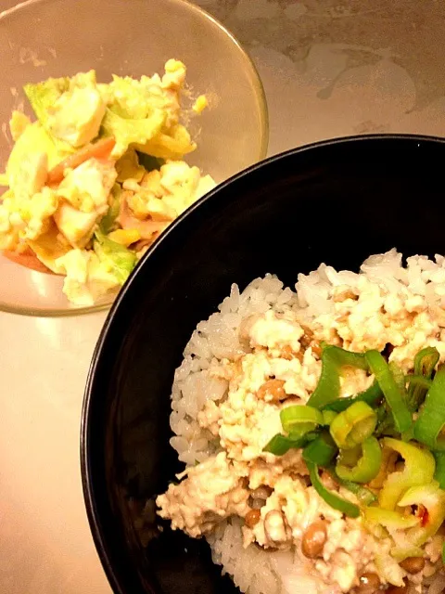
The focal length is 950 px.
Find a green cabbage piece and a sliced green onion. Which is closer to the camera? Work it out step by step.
Green cabbage piece: at (131, 129), depth ≈ 32.4 cm
Sliced green onion: at (390, 391), depth ≈ 26.3 cm
Comparison: 26.3 < 32.4
Closer to the camera: sliced green onion
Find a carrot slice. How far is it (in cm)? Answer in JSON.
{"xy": [81, 158], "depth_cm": 32.0}
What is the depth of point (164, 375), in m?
0.30
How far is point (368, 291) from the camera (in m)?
0.29
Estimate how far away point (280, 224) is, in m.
0.30
